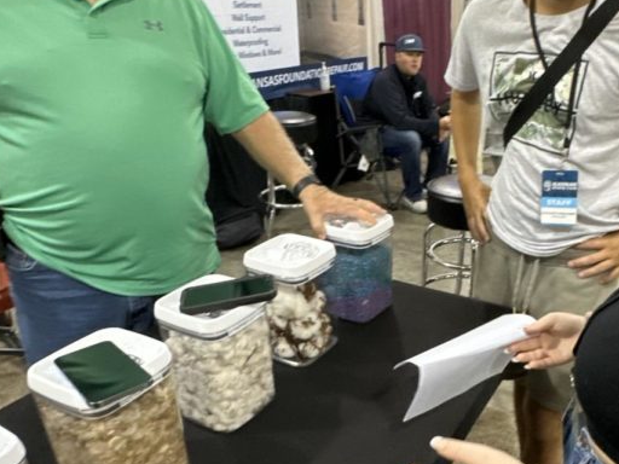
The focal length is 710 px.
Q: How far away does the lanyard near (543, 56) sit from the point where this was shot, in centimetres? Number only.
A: 135.9
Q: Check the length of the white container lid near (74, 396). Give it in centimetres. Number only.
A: 16.3
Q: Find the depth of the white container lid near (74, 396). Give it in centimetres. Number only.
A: 76.5
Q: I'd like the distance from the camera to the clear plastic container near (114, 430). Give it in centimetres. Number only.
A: 80.7
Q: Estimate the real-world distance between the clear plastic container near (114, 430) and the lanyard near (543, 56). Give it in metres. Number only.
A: 1.003
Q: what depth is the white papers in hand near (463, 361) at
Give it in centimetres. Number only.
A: 89.2
